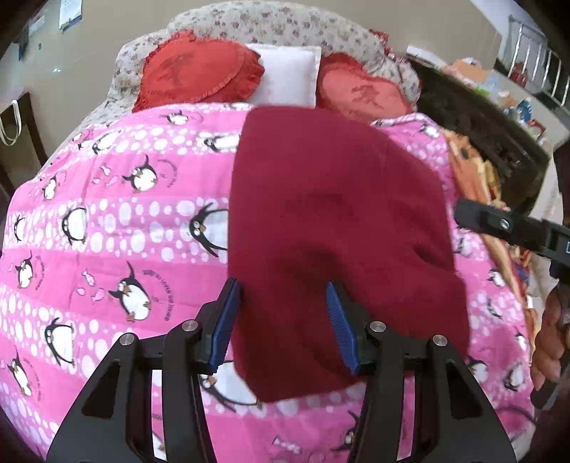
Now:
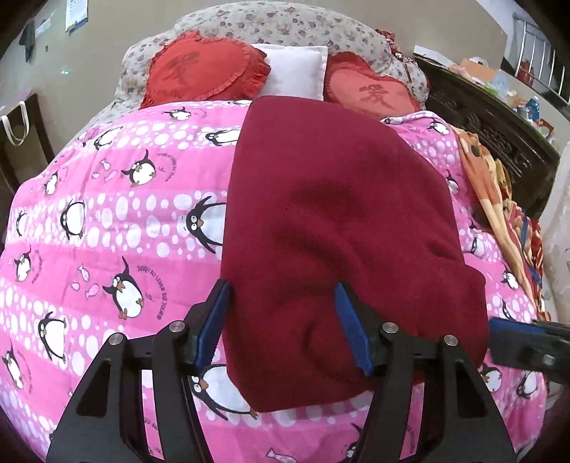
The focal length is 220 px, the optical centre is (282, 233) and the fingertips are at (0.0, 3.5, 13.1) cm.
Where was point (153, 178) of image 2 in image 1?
[154, 184]
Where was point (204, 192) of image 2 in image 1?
[206, 198]
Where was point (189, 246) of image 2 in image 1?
[193, 250]
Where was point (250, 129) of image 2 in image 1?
[249, 138]
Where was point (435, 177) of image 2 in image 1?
[424, 180]
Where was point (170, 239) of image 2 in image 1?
[174, 244]
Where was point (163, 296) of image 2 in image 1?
[170, 298]
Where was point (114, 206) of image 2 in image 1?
[117, 212]
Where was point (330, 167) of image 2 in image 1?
[324, 174]
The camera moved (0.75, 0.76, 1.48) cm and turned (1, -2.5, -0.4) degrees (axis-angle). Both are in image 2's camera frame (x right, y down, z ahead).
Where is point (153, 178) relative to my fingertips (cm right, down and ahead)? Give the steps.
In image 1: (154, 184)
Lens distortion: too large to triangulate
Depth ≈ 20.0 cm
Right of the camera ≈ -13.8 cm
Down from the camera ≈ -5.8 cm
From the fingertips = (right, down, depth) - fingertips = (-13.8, -5.8, 20.0) - (0.0, 3.5, 13.1) = (-13.8, -9.3, 6.9) cm
Would closing now pinch that exact spot? no
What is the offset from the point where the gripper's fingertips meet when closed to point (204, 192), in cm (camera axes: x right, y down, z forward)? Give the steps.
In image 1: (206, 198)
Lens distortion: small
Corrected for the turn = (206, 198) rotated by (-1, 2.5, 0.4) degrees = (217, 202)
Parallax in x = 217 - 204 = 13 px
Pixels from centre = 217 - 282 = -65 px
Depth = (focal length · move right - pixels from centre · move ahead) / parallax = (220 · 0.75 - (-65) · 1.48) / 13 = (165 - (-96.2)) / 13 = 261.2 / 13 = 20.1 cm
Right of the camera ≈ -7.5 cm
Down from the camera ≈ -3.9 cm
From the fingertips = (right, down, depth) - fingertips = (-7.5, -3.9, 20.1) - (0.0, 3.5, 13.1) = (-7.5, -7.4, 7.0) cm
Would closing now pinch that exact spot? no
